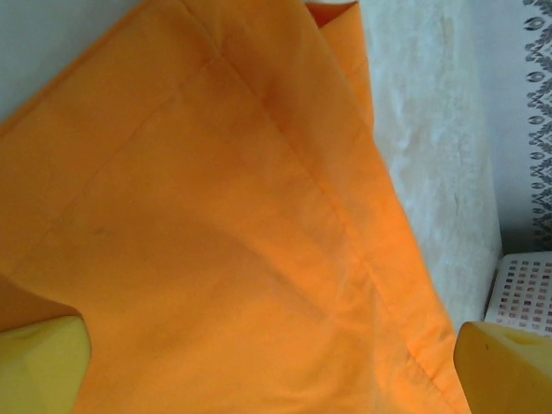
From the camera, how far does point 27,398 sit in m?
0.072

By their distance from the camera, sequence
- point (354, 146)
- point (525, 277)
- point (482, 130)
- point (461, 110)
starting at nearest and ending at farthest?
point (354, 146)
point (461, 110)
point (482, 130)
point (525, 277)

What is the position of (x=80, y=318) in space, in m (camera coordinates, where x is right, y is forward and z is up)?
(-0.053, 0.098, -0.030)

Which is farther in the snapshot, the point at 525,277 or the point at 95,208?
the point at 525,277

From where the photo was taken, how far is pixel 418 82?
0.258 meters

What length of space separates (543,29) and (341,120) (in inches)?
12.05

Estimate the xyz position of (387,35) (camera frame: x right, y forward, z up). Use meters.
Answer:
(0.066, 0.217, 0.102)

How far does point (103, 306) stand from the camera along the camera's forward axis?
0.102 m

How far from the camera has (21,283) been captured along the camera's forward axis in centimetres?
8.8

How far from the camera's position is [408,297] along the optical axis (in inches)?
8.95

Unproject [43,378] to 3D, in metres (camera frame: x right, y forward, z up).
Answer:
(-0.050, 0.077, -0.037)

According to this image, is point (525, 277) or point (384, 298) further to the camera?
point (525, 277)

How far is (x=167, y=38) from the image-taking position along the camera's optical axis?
0.107 meters

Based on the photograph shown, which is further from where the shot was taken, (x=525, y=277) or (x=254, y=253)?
(x=525, y=277)

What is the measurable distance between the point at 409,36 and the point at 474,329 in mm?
210

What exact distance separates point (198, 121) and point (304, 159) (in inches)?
1.99

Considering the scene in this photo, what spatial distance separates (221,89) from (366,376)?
0.172m

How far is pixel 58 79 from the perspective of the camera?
0.090 meters

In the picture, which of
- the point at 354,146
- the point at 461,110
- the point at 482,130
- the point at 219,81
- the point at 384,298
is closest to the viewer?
the point at 219,81

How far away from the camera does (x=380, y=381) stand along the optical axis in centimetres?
22.7

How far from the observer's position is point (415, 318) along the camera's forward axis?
23.9cm

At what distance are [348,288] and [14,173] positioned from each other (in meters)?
0.152
